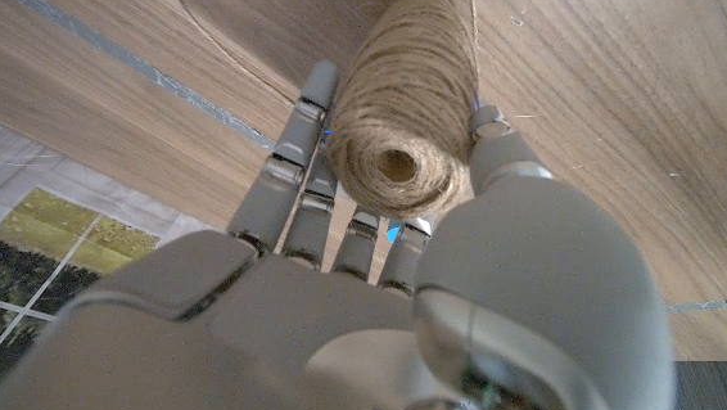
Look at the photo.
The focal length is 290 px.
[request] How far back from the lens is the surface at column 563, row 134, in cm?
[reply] approx. 20.7 centimetres
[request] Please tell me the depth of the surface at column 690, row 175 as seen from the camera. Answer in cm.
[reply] approx. 20.8 centimetres
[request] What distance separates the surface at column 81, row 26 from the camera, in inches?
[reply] approx. 9.4 inches
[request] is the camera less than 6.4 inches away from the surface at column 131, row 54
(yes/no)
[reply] no
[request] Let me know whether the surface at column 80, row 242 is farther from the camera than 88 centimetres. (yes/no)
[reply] no
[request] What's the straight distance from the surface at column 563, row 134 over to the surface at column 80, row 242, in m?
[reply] approx. 0.562 metres
